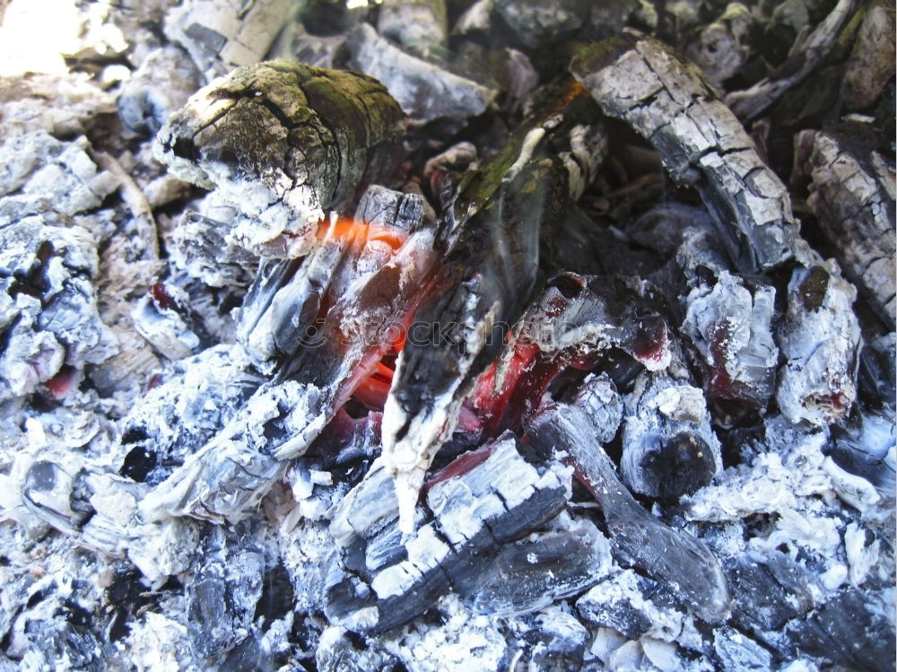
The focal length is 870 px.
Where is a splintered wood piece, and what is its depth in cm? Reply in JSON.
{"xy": [694, 143], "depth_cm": 31.6}
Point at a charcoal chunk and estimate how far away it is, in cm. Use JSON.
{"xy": [223, 591], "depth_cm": 30.1}
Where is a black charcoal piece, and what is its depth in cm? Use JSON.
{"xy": [483, 279], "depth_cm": 28.8}
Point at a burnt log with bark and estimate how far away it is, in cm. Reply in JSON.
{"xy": [284, 147], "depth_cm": 28.5}
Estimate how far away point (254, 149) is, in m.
0.28
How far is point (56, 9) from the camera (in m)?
0.38
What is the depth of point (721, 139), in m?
0.32
